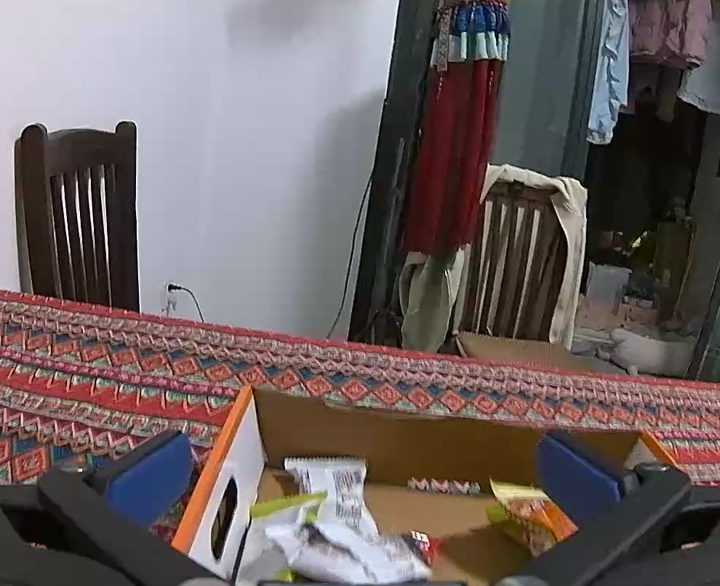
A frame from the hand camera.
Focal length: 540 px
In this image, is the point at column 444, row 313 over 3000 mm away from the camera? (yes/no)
No.
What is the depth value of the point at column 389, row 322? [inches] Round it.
Approximately 73 in.
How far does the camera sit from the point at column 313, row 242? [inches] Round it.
Maybe 76 in.
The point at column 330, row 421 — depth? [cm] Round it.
It's roughly 40 cm from the lens.
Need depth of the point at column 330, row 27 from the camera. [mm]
Close to 1726 mm.
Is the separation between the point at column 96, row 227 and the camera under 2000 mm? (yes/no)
Yes.
